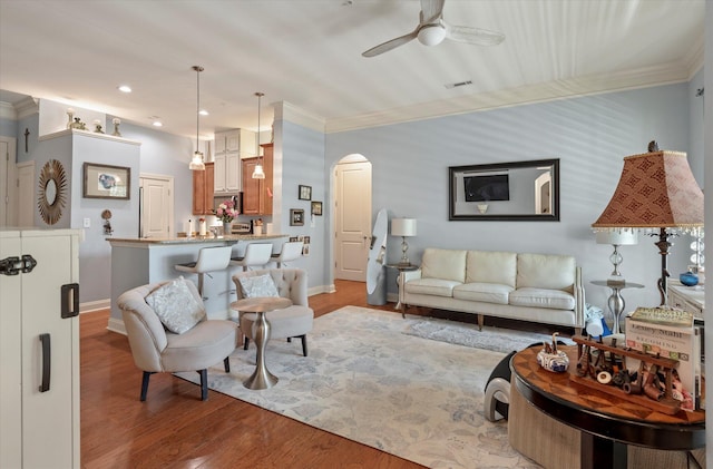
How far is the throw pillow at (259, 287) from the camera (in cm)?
337.1
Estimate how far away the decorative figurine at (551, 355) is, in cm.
162.1
